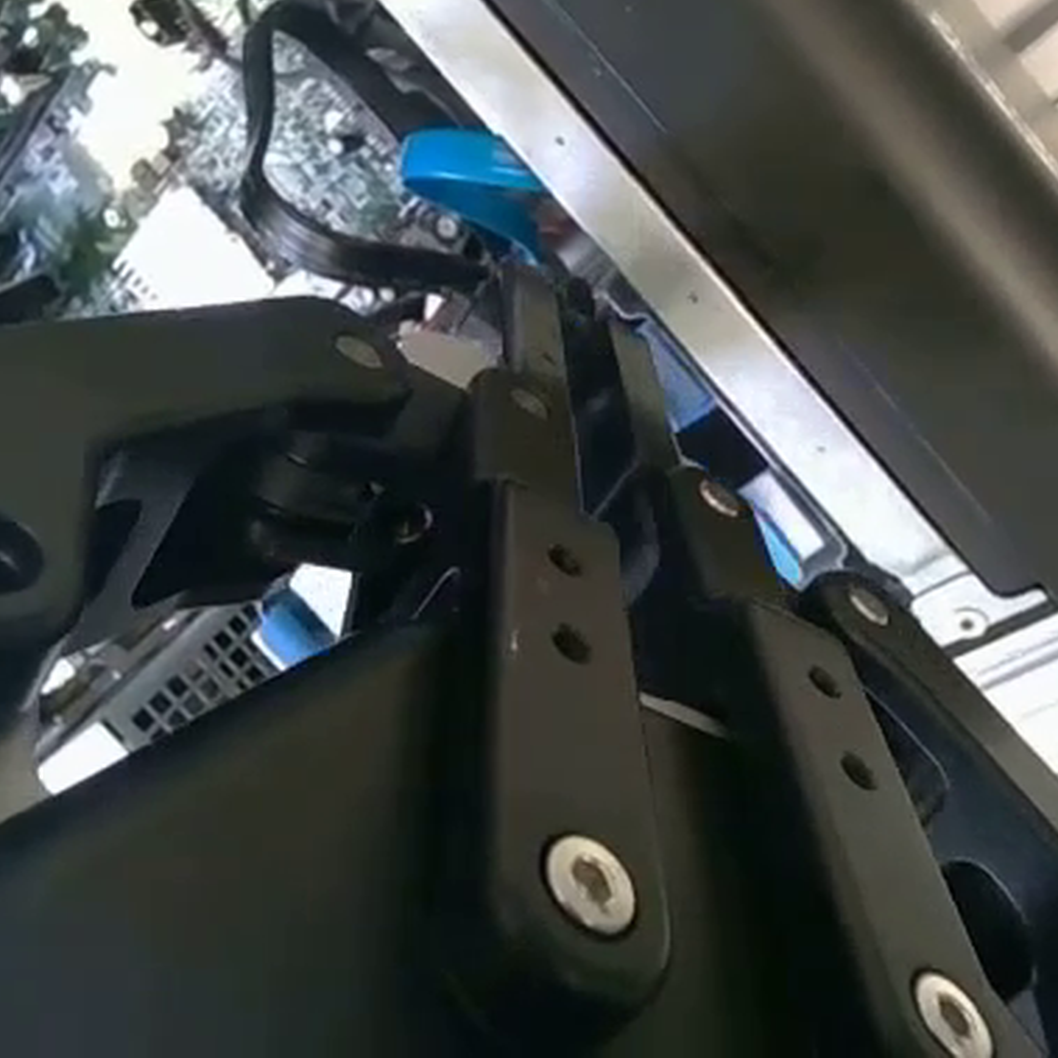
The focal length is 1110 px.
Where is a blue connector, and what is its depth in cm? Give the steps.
Position in the image: (475, 194)
Edges: (403, 137), (532, 209)
Apparent span = √((532 - 403)² + (209 - 137)²) = 148 px
Actual span ≈ 2.3 cm
Depth = focal length · actual span / apparent span = 1110 · 2.3 / 148 = 17.2 cm
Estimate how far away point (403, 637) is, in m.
0.088
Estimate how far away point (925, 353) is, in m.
0.145
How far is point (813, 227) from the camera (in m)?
0.144
